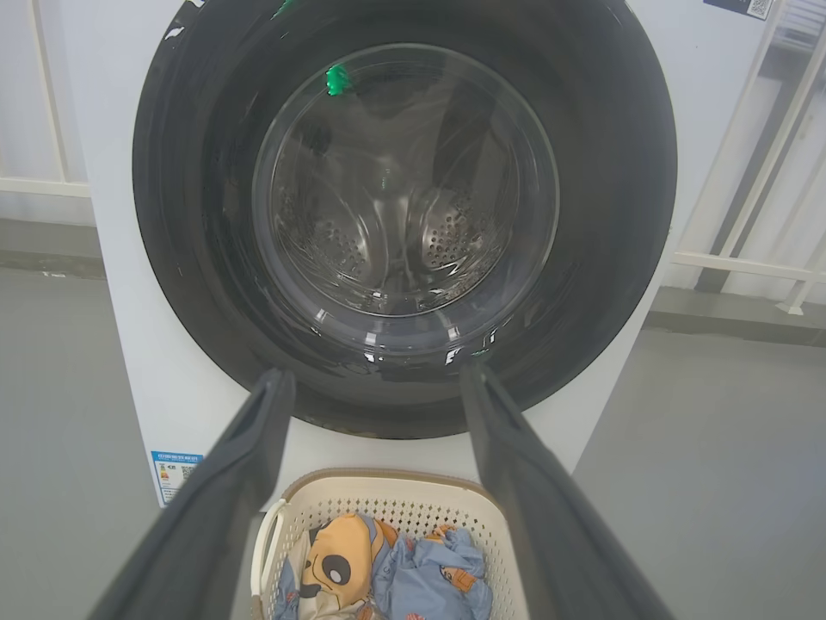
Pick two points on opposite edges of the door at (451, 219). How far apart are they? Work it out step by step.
Physical size ~ 46.5 cm
Endpoints: (138, 219), (669, 219)
Size in pixels = 669 - 138 = 531 px
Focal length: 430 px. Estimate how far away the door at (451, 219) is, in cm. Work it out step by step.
Depth = focal length * physical size / size in pixels = 430 * 46.5 / 531 = 37.7 cm
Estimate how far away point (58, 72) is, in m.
1.003
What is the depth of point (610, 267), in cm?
40.7
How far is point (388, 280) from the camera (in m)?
0.489
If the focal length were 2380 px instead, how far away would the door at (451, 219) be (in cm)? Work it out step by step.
Depth = focal length * physical size / size in pixels = 2380 * 46.5 / 531 = 208.4 cm
